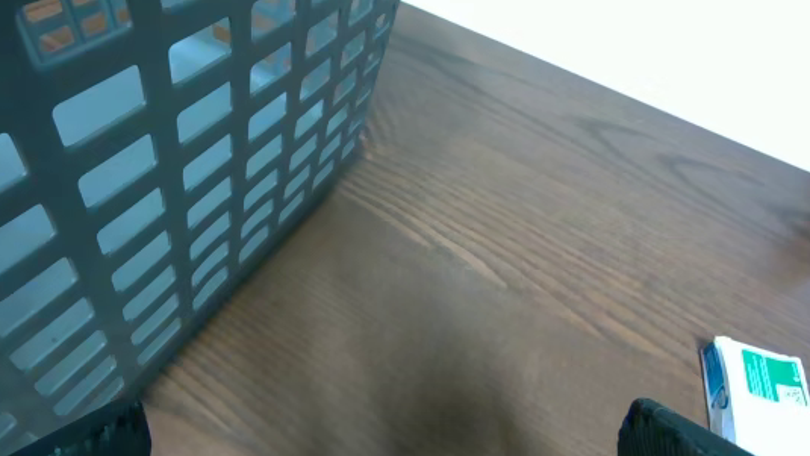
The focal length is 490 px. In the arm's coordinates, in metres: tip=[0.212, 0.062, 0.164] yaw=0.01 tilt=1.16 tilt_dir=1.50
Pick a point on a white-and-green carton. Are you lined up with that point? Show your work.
White-and-green carton: pixel (759, 397)
Spot straight below the gripper: below the image
Error right in the image ≈ 0.262 m
Error up in the image ≈ 0.088 m
Image right, in the arm's axes = (cos(yaw), sin(yaw)) = (cos(0.01), sin(0.01)) = (1.000, 0.010)
Image up, in the arm's axes = (-sin(yaw), cos(yaw)) = (-0.010, 1.000)
Move = error right · image right + error up · image up = 0.262 · (1.000, 0.010) + 0.088 · (-0.010, 1.000) = (0.261, 0.091) m
Target = tip + move = (0.212, 0.062) + (0.261, 0.091) = (0.473, 0.153) m
Distance to move = √(0.261² + 0.091²) = 0.276 m
Lined up (within 0.02 m)? 0.276 ≥ 0.02, so no
